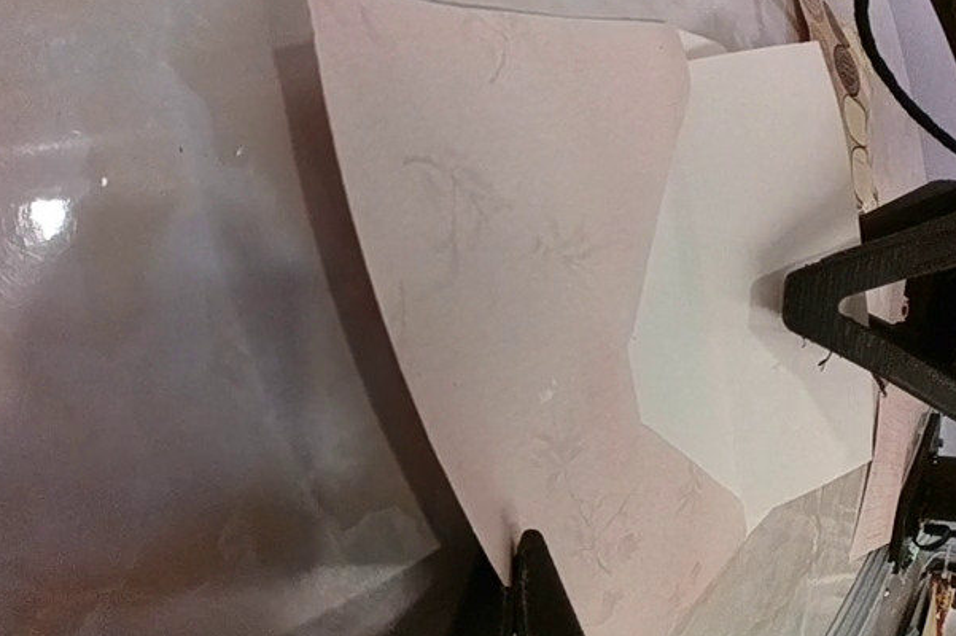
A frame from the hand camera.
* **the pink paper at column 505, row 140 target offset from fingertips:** Left 0.1 cm, up 6.5 cm, forward 3.6 cm
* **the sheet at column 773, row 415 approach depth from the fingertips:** 5.3 cm
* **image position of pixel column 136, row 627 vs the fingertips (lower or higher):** Lower
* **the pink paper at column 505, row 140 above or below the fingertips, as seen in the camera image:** Above
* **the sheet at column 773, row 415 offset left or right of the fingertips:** Right 7.9 cm
